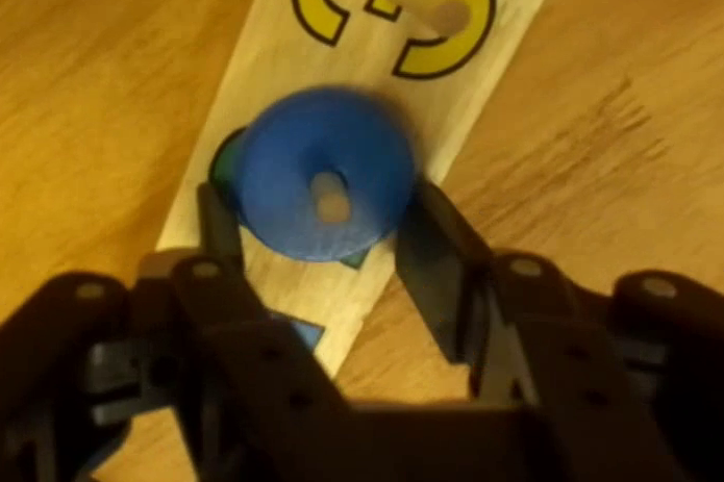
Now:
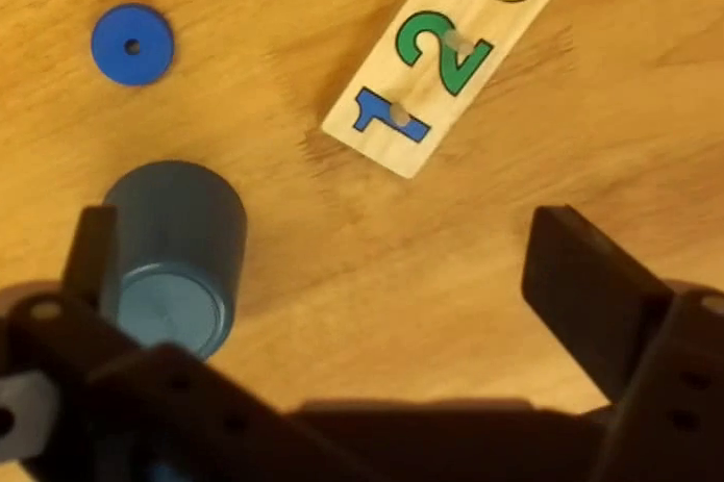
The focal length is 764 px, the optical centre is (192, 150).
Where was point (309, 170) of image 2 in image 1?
hidden
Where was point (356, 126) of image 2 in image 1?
hidden
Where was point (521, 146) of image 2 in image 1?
hidden
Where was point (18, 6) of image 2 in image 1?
out of view
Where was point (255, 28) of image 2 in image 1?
[17, 224]
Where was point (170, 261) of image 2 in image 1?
out of view
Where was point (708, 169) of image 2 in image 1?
out of view
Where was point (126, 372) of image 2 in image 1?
on the gripper
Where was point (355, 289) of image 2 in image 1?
out of view
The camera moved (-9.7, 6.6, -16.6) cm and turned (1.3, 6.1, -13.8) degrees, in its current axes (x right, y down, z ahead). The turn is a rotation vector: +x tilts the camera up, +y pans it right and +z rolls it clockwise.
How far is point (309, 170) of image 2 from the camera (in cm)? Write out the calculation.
In image 1: hidden, so can't triangulate
Depth ≈ 37.9 cm
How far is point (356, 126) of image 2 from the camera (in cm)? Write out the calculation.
In image 1: hidden, so can't triangulate
Depth ≈ 36.3 cm
